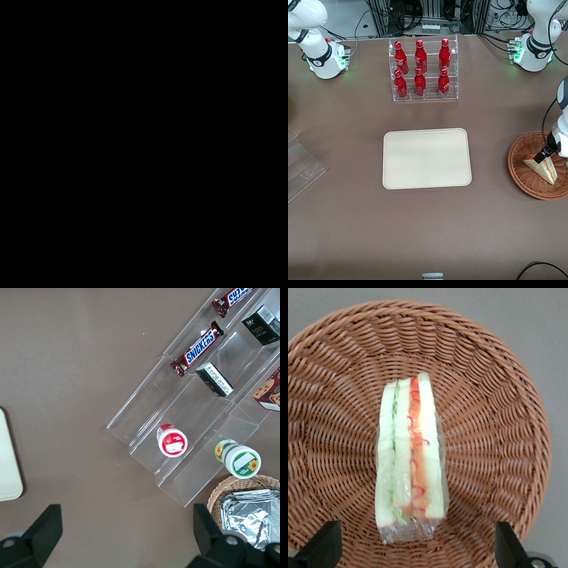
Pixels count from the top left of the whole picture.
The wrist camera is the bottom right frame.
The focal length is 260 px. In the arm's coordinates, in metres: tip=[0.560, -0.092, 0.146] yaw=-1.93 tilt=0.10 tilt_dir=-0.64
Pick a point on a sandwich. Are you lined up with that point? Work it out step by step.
Sandwich: at (409, 459)
Spot straight below the gripper: (421, 517)
Error right in the image ≈ -0.009 m
Error up in the image ≈ 0.037 m
Image right, in the arm's axes = (cos(yaw), sin(yaw)) = (cos(-1.93), sin(-1.93)) = (-0.352, -0.936)
Image up, in the arm's axes = (-sin(yaw), cos(yaw)) = (0.936, -0.352)
Move = error right × image right + error up × image up = -0.009 × (-0.352, -0.936) + 0.037 × (0.936, -0.352) = (0.038, -0.005) m
New position = tip + move = (0.560, -0.092) + (0.038, -0.005) = (0.598, -0.097) m
Length of the move = √(0.038² + (-0.005)²) = 0.038 m
Lined up (within 0.02 m)? 0.038 ≥ 0.02, so no
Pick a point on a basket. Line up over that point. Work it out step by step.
Basket: at (303, 411)
Spot straight below the gripper: (421, 517)
Error right in the image ≈ -0.129 m
Error up in the image ≈ 0.076 m
Image right, in the arm's axes = (cos(yaw), sin(yaw)) = (cos(-1.93), sin(-1.93)) = (-0.352, -0.936)
Image up, in the arm's axes = (-sin(yaw), cos(yaw)) = (0.936, -0.352)
Move = error right × image right + error up × image up = -0.129 × (-0.352, -0.936) + 0.076 × (0.936, -0.352) = (0.117, 0.094) m
New position = tip + move = (0.560, -0.092) + (0.117, 0.094) = (0.677, 0.002) m
Length of the move = √(0.117² + 0.094²) = 0.150 m
Already lined up (within 0.02 m)? 0.150 ≥ 0.02, so no
